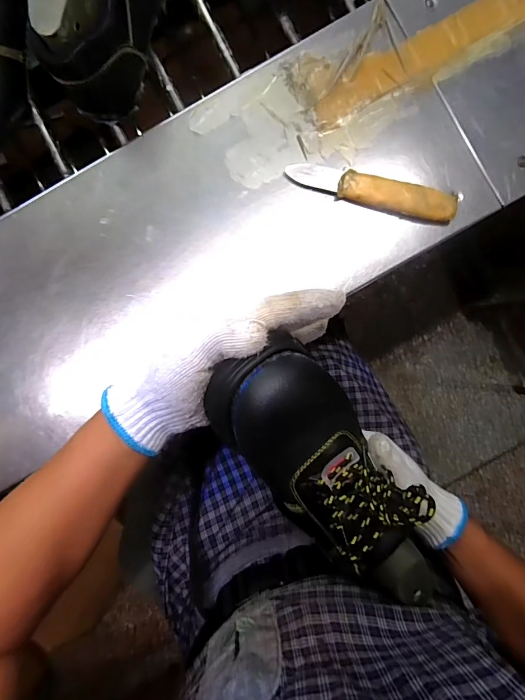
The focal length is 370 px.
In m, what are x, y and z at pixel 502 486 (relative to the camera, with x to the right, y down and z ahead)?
(0.689, 0.391, 1.071)

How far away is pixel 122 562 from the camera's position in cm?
52.0

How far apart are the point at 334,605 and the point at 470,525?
0.546 ft

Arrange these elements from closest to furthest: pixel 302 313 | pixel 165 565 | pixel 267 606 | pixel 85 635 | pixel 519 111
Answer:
pixel 302 313, pixel 267 606, pixel 519 111, pixel 165 565, pixel 85 635

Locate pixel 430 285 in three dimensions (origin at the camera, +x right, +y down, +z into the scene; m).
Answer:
(0.480, -0.185, 1.067)

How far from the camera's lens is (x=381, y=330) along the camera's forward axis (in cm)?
107.7

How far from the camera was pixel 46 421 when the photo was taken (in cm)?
37.0

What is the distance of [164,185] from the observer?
37.0cm

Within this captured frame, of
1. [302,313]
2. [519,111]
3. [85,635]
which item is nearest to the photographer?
[302,313]

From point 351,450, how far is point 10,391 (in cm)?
33.2

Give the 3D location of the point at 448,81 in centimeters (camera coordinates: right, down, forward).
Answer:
(18.0, -26.0, 36.1)

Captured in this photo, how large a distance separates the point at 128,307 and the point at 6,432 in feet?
0.575

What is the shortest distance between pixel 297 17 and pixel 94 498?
20.25 inches

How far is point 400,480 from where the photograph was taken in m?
0.331

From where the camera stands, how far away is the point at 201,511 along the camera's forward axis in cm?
45.5

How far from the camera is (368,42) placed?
1.180ft

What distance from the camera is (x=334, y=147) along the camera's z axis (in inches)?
14.34

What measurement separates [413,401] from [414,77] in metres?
0.874

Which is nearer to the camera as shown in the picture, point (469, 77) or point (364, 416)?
point (469, 77)

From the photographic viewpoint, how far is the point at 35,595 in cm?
27.5

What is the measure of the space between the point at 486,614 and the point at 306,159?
0.484m

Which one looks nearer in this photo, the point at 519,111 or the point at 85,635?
the point at 519,111

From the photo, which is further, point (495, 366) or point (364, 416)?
point (495, 366)
